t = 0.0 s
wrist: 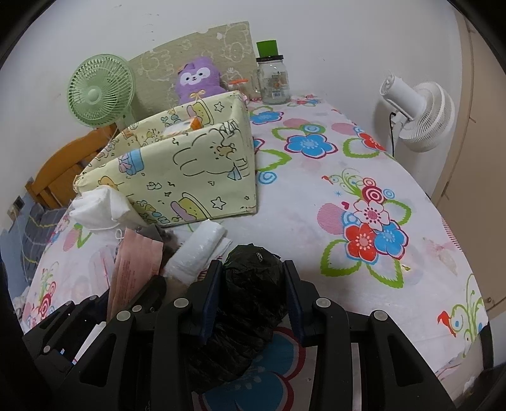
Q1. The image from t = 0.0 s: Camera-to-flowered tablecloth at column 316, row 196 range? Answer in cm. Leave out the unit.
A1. 19.9

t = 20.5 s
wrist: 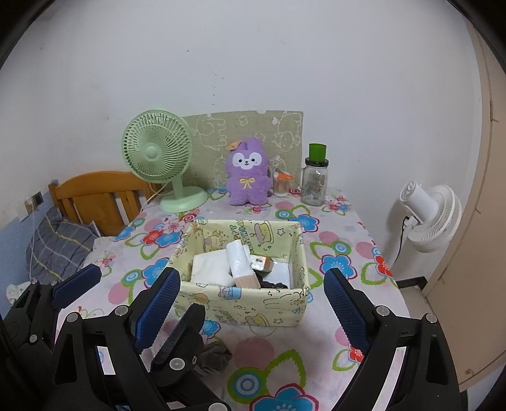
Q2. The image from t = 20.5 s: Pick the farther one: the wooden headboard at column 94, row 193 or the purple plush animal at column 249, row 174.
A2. wooden headboard

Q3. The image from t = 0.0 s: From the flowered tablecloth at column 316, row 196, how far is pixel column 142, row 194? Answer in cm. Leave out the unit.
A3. 17.7

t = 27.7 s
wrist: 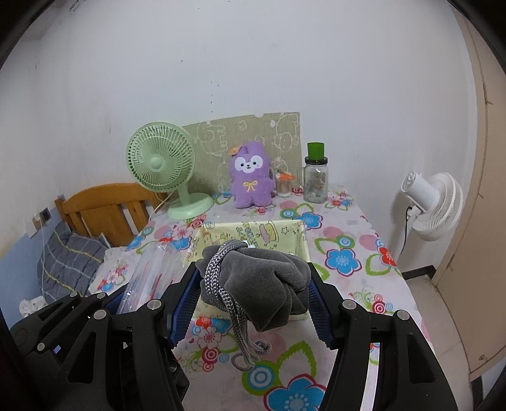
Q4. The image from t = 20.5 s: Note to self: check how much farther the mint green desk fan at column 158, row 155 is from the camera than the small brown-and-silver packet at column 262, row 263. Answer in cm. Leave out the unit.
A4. 15.5

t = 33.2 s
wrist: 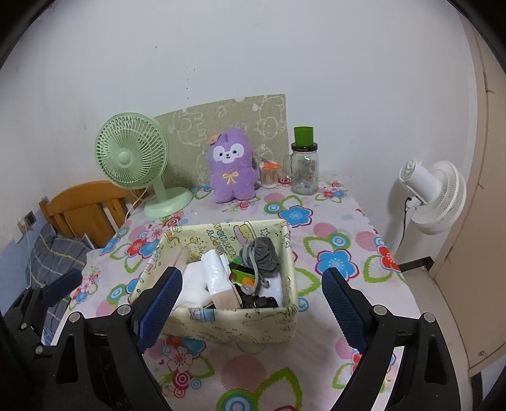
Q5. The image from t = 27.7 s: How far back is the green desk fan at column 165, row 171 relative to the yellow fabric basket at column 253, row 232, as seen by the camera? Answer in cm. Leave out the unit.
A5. 12.1

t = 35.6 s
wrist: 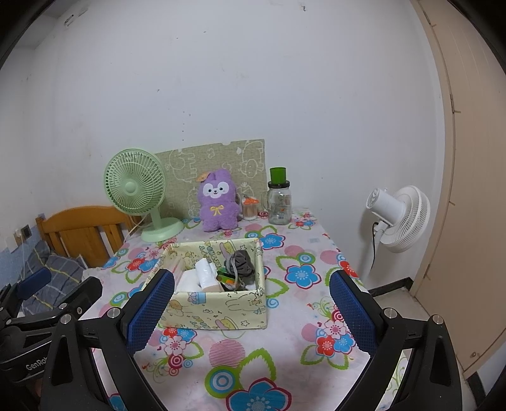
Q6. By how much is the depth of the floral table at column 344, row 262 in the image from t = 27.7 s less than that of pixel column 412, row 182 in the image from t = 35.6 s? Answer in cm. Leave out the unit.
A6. 38.7

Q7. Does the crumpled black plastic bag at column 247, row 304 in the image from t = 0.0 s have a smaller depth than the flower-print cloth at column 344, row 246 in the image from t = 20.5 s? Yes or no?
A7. yes

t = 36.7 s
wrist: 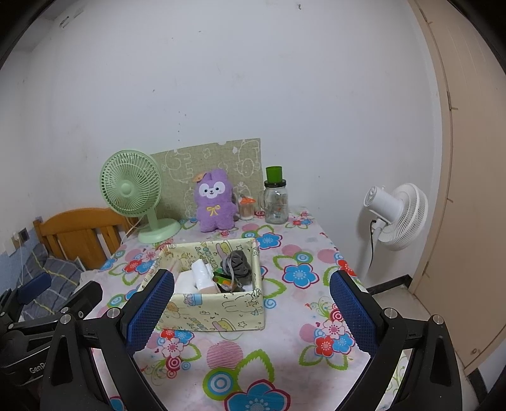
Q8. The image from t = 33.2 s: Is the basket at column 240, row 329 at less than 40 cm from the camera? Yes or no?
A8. yes

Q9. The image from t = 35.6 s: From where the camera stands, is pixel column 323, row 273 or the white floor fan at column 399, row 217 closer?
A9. pixel column 323, row 273

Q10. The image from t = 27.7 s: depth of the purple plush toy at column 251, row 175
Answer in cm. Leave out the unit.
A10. 59.3

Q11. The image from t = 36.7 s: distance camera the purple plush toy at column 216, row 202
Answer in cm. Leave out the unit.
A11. 62.9

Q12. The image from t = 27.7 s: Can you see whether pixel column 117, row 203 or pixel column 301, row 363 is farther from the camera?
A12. pixel column 117, row 203

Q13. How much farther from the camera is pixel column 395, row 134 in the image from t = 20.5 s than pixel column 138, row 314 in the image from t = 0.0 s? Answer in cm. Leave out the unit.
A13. 47.9

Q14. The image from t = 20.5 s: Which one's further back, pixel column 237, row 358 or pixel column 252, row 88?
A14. pixel column 252, row 88

